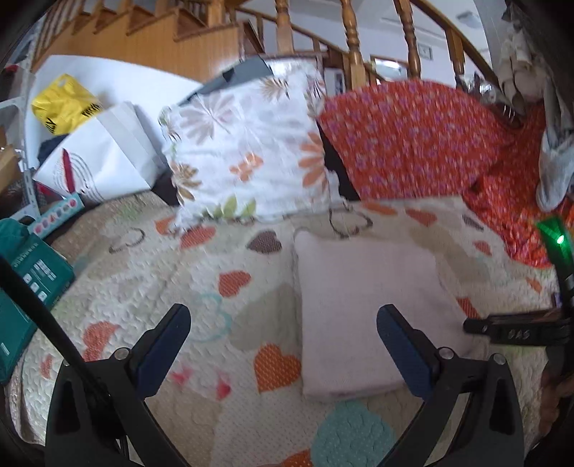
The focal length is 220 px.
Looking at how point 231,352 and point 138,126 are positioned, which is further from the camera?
point 138,126

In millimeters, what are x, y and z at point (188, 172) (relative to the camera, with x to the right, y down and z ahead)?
(-248, -177, 518)

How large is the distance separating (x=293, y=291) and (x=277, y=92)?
46.4 centimetres

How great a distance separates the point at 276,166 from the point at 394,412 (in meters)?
0.50

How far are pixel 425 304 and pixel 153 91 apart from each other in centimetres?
98.9

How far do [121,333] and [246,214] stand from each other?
369 millimetres

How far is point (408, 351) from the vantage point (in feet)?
0.23

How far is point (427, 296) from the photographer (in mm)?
226

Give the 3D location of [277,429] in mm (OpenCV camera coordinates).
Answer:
(-7, 178, 154)

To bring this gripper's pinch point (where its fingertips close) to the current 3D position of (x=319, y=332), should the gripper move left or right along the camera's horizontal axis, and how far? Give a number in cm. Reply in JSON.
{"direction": "right", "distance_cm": 3.5}

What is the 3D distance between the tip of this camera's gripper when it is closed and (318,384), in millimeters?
108

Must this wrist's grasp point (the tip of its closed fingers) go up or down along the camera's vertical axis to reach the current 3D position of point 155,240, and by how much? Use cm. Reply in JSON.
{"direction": "up", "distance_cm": 3.8}

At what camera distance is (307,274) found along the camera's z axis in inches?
10.79

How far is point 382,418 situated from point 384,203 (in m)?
0.54

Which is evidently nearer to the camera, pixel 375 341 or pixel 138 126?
pixel 375 341

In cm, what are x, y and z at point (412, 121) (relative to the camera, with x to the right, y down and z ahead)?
(36.6, -34.4, 49.3)

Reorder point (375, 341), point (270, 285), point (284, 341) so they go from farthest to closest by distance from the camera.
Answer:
point (270, 285) → point (284, 341) → point (375, 341)

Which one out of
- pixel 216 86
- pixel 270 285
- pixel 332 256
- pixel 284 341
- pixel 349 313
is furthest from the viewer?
pixel 216 86

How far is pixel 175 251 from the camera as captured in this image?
0.43 meters

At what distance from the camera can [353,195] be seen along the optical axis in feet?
2.04

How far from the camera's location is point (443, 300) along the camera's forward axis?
0.724 feet

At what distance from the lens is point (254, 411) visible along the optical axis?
0.564 feet

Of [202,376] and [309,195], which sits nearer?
[202,376]

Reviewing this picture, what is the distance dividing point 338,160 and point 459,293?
453 millimetres

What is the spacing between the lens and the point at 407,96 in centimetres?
45.5

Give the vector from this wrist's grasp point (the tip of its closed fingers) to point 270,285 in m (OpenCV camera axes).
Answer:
(-0.022, 0.034, 0.212)

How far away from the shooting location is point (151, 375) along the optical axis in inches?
2.38
